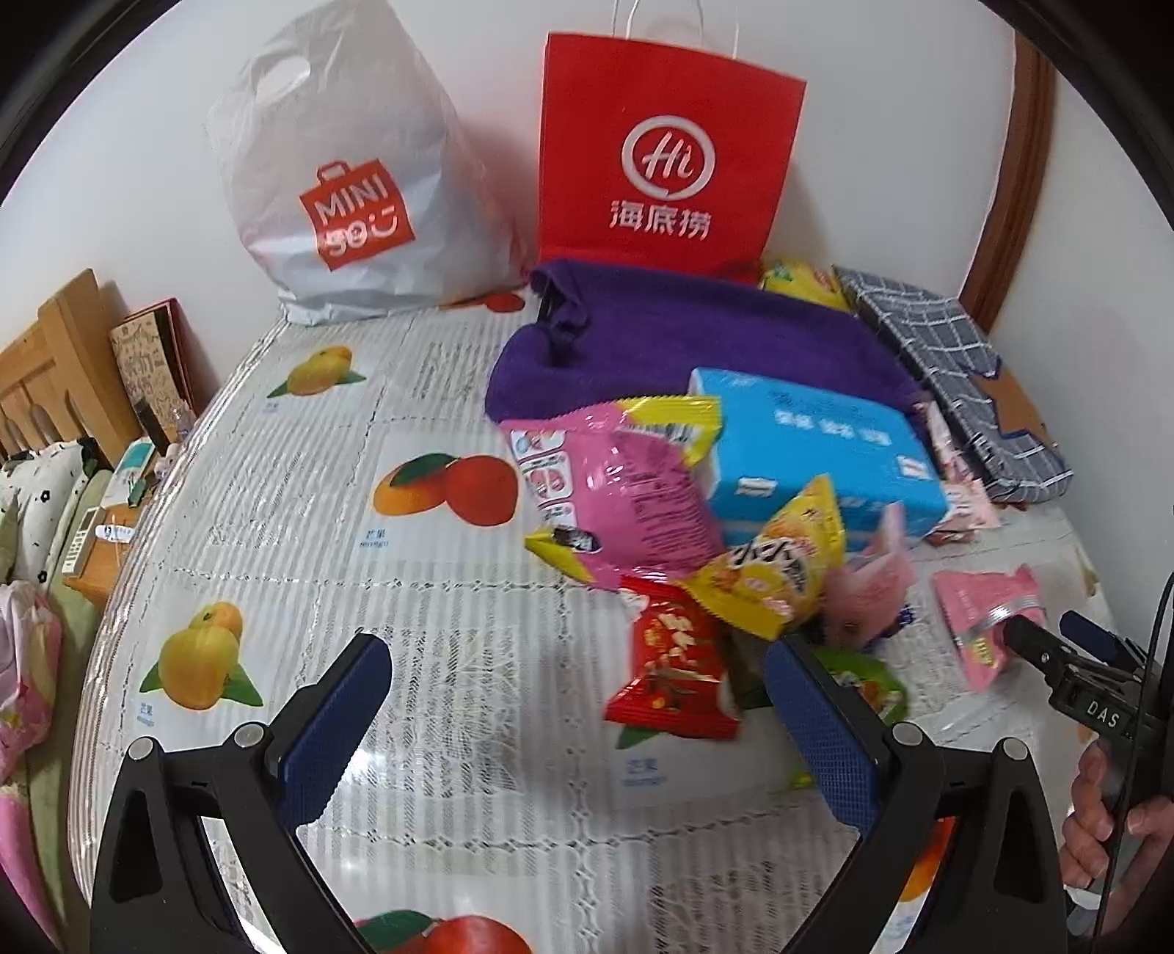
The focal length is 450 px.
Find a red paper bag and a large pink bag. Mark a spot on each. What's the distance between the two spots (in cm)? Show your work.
Red paper bag: pixel (664, 154), depth ≈ 30.4 cm
Large pink bag: pixel (624, 499), depth ≈ 18.2 cm
Gap in the image plane ≈ 31.7 cm
Depth gap = 30.4 − 18.2 = 12.2 cm
Distance = √(gap in the image plane² + depth gap²) = √(31.7² + 12.2²) = 34.0 cm
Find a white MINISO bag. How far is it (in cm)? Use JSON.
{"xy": [352, 191], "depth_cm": 27.0}
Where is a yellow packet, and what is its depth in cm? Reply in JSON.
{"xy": [770, 572], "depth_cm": 15.9}
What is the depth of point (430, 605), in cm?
20.1
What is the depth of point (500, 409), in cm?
27.8
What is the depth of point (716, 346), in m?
0.367
